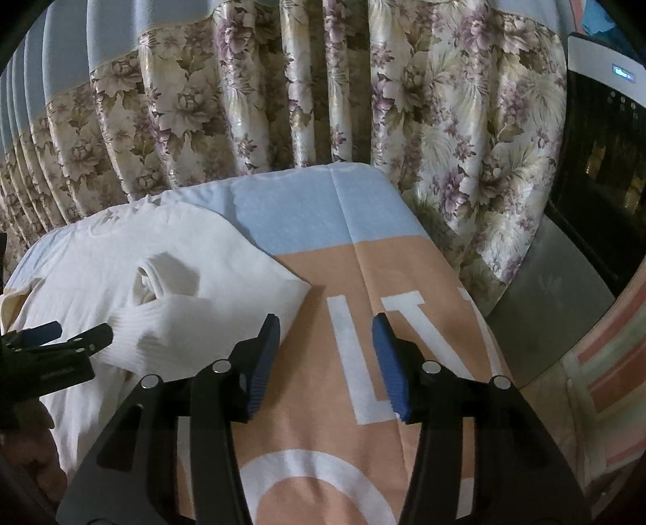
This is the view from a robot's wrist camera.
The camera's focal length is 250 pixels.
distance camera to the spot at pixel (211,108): 52.5 centimeters
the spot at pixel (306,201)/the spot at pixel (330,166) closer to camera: the spot at pixel (306,201)
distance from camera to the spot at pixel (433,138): 51.6 centimeters
